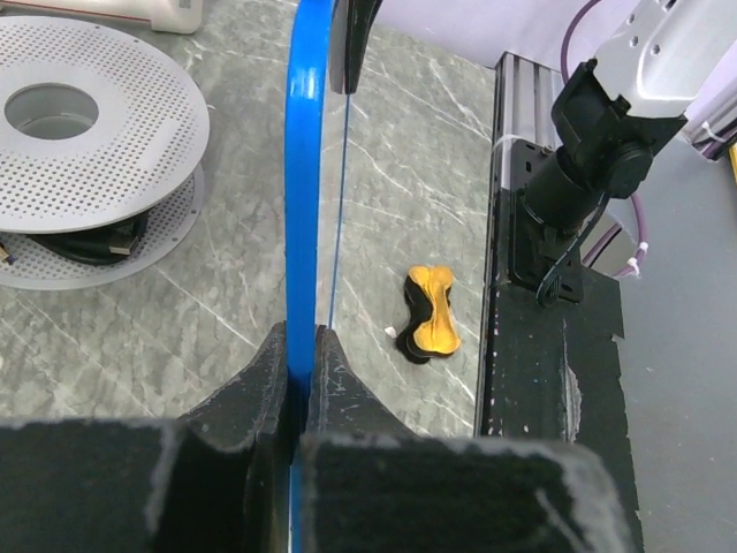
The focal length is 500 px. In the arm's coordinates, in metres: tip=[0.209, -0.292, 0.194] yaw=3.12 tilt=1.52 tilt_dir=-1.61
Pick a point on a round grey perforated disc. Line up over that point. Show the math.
Round grey perforated disc: pixel (31, 120)
Spot straight below the gripper: (247, 485)
Offset right in the image ≈ -0.181 m
Offset up in the image ≈ 0.222 m
Image right, in the arm's axes = (cos(yaw), sin(yaw)) = (cos(3.12), sin(3.12)) = (-1.000, 0.022)
Image up, in the arm's axes = (-sin(yaw), cos(yaw)) = (-0.022, -1.000)
Move = offset right * image right + offset up * image up = -0.181 * (-1.000, 0.022) + 0.222 * (-0.022, -1.000) = (0.176, -0.226) m
New position = tip + move = (0.209, -0.292) + (0.176, -0.226) = (0.385, -0.518) m
Length of the move = sqrt(0.176^2 + (-0.226)^2) = 0.286 m
Lined up to begin with (within 0.02 m)? 0.286 >= 0.02, so no
